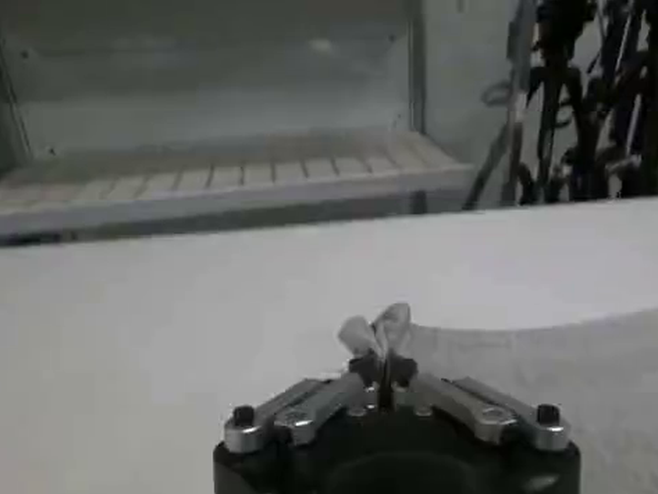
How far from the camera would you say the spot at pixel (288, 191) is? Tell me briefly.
Approximately 81.6 cm.
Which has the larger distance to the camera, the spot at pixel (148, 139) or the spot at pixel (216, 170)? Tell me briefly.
My answer is the spot at pixel (148, 139).
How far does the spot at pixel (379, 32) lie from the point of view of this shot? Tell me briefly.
Looks like 107.8 cm.
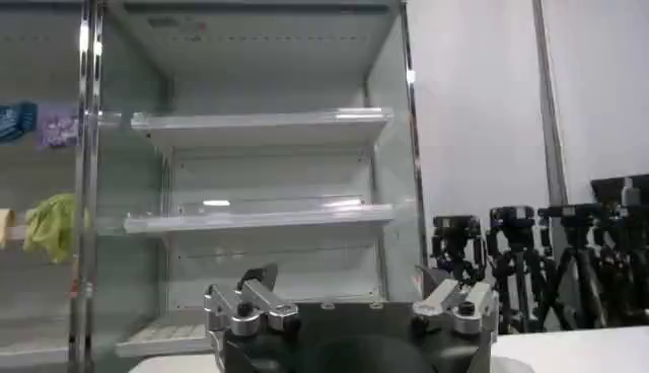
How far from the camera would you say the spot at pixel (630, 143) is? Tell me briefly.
Approximately 194.2 cm.
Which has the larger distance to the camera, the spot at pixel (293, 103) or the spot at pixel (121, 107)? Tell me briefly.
My answer is the spot at pixel (293, 103).
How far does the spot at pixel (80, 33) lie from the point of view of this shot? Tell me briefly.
Looks like 99.0 cm.
